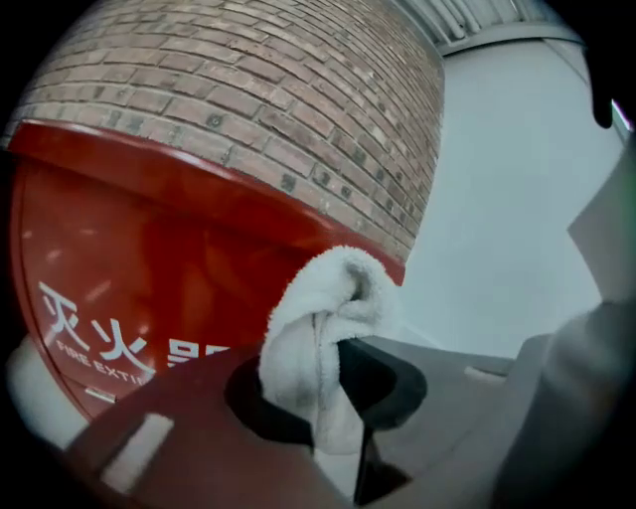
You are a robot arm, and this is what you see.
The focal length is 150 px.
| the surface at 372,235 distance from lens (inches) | 18.8 |
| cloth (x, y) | 323,299 |
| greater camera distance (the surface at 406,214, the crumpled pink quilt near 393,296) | Not visible. |
